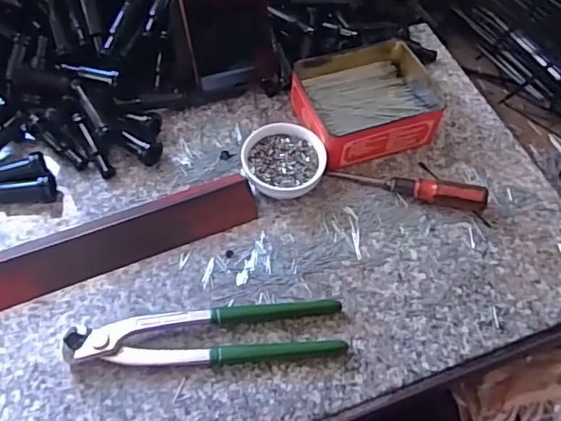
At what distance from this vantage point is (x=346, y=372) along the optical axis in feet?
1.38

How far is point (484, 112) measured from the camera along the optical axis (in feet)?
1.85

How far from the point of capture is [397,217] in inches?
19.39

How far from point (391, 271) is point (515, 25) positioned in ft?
1.14

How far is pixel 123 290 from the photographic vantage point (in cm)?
44.6

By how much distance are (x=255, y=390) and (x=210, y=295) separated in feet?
0.26

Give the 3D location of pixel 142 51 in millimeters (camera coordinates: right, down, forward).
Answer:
(-136, -157, 539)

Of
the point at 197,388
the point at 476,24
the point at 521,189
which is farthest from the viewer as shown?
the point at 476,24

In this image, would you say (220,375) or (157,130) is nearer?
(220,375)

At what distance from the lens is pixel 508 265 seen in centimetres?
47.4

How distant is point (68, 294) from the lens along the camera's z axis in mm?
445

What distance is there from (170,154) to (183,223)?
0.249 ft

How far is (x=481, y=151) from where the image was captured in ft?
1.76

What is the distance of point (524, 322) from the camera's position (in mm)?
448

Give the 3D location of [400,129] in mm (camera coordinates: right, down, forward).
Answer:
(111, -76, 508)

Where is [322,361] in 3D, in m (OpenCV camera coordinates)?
(0.031, 0.110, 0.424)

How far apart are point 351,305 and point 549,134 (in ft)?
1.02

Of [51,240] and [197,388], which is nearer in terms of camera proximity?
[197,388]

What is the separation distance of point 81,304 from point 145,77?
226mm

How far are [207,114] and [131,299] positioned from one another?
198 millimetres

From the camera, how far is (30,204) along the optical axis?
1.583 feet

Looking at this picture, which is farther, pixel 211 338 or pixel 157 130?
pixel 157 130

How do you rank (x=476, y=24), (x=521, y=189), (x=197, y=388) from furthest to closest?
(x=476, y=24), (x=521, y=189), (x=197, y=388)
